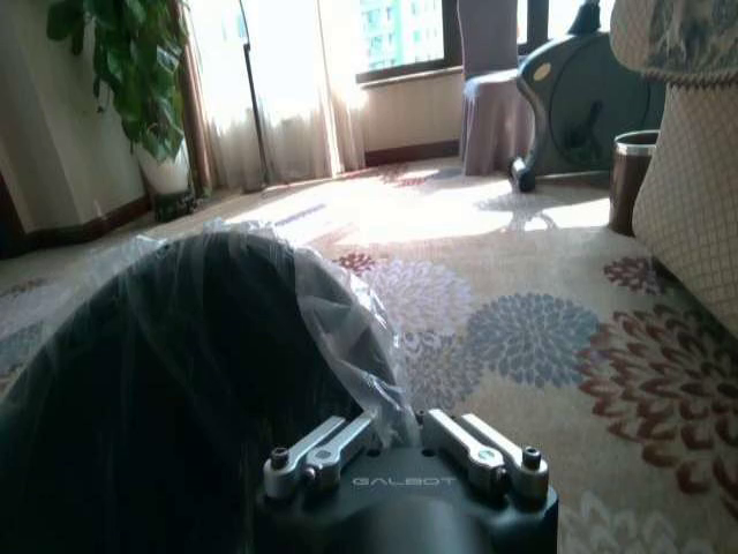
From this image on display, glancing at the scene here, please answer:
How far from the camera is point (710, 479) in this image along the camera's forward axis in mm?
646

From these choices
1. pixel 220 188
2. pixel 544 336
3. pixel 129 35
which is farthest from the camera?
pixel 220 188

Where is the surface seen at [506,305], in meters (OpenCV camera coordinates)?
(0.414, 0.045, 1.163)

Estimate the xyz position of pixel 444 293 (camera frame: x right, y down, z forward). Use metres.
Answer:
(0.241, 0.020, 1.270)

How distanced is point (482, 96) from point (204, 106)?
2.13 m

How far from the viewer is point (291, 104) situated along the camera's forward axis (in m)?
2.93

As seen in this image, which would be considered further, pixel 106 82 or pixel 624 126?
pixel 106 82

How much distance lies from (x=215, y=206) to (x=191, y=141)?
546 millimetres

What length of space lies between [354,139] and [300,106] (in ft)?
1.51

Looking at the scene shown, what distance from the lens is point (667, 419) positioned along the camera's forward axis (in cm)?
75.0

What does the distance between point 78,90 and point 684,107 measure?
3.08m

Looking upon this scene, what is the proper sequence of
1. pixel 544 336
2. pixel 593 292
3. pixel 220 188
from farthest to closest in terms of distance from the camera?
pixel 220 188 → pixel 593 292 → pixel 544 336

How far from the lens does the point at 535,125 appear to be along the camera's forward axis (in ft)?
6.70

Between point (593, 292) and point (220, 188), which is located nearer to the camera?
point (593, 292)

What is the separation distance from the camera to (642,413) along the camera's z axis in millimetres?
769

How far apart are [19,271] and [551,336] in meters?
2.77

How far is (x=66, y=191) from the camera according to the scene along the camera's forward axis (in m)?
2.34

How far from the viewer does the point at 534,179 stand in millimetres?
1970

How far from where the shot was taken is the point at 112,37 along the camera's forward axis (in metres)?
2.19

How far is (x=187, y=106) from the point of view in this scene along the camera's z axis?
9.455 feet

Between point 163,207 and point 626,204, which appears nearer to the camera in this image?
point 626,204

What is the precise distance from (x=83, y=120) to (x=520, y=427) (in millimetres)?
2895

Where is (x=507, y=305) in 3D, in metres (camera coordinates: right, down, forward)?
(0.418, 0.045, 1.163)
